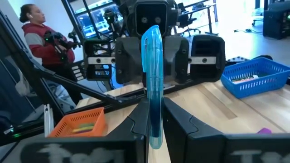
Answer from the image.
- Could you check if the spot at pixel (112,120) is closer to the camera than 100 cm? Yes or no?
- yes
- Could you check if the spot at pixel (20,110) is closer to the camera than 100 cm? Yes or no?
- no
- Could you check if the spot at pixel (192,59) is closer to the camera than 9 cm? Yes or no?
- no
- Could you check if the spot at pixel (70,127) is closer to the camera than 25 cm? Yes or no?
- no
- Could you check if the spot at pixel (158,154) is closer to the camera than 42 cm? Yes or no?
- yes
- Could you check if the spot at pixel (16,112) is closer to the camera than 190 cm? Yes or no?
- no
